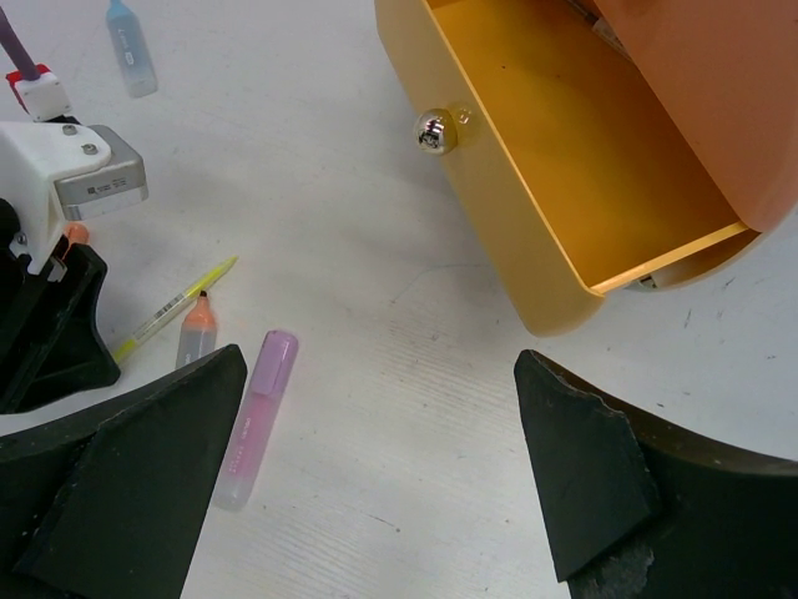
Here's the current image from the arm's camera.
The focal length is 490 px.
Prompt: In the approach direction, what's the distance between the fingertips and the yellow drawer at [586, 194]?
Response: Approximately 14cm.

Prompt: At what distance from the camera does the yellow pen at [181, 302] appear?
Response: Close to 36cm.

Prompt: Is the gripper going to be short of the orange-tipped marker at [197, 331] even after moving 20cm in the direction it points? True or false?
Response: false

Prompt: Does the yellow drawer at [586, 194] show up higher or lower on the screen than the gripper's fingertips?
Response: The yellow drawer at [586, 194] is higher in the picture.

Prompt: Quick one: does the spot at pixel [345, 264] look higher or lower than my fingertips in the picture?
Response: In the picture, the spot at pixel [345, 264] appears higher than the fingertips.

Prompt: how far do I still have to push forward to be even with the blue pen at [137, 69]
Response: The blue pen at [137, 69] is 32cm ahead.

